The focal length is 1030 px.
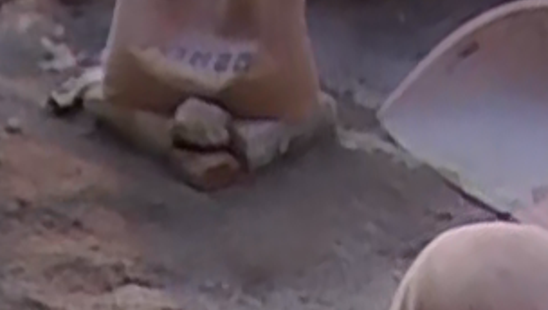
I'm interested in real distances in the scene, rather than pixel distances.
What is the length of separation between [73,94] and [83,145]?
0.16m

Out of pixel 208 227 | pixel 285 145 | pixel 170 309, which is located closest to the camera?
pixel 170 309

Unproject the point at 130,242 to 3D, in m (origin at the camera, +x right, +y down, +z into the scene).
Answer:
(-0.200, 0.122, 1.446)

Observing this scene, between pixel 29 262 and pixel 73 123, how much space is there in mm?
444

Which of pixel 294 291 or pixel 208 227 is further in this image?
pixel 208 227

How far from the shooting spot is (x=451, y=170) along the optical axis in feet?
5.55

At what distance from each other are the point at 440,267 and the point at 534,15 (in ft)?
4.46

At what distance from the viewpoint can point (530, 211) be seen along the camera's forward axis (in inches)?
58.49

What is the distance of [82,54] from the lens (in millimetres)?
2032

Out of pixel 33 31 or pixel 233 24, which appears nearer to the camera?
pixel 233 24

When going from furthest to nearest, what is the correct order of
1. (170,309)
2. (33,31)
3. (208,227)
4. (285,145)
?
(33,31) → (285,145) → (208,227) → (170,309)

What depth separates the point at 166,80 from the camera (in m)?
1.68

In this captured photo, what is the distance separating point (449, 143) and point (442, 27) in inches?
14.61

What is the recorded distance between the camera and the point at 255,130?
163.4cm

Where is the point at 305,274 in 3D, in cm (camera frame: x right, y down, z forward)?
(4.3, 16.3, 140.2)

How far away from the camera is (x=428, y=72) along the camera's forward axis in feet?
5.83

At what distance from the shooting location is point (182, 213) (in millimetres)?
1543

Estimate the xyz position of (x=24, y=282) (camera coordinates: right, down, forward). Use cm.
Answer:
(-32.7, 16.7, 135.7)

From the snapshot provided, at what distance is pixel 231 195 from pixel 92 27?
72.0 cm

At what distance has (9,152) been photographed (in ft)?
5.47

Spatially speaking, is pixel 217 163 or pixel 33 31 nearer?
pixel 217 163

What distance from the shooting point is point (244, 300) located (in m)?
1.35

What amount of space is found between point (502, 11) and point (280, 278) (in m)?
0.71
